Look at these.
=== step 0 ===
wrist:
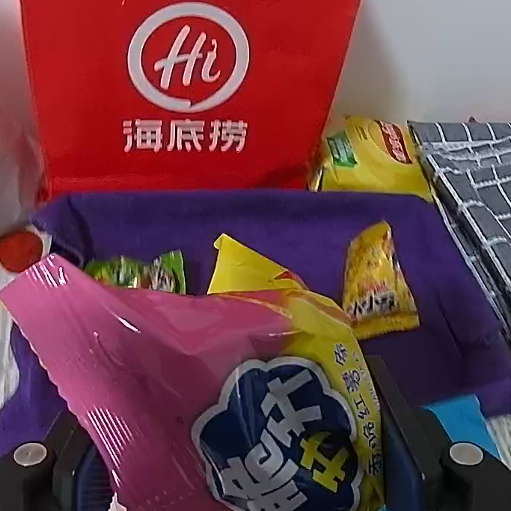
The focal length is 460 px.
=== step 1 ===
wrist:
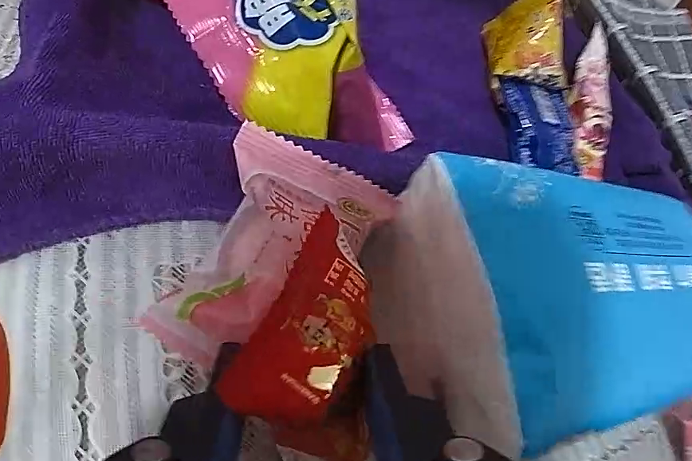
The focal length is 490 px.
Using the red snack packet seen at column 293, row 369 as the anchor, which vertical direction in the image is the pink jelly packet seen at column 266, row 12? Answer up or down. Up
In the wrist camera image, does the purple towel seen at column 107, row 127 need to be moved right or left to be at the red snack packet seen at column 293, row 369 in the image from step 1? Right
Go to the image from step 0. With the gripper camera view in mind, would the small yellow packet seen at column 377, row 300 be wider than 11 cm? No
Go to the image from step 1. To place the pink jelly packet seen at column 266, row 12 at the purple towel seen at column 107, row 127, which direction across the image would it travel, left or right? Left
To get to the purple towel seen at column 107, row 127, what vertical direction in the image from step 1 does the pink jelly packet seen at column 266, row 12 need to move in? Down
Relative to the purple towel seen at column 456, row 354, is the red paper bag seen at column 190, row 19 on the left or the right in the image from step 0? Left
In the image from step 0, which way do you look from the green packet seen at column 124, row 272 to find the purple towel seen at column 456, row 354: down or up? Down
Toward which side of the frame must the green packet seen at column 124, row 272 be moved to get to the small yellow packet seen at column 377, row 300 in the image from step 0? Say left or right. Right
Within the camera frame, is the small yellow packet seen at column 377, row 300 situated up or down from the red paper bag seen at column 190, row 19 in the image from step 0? Down
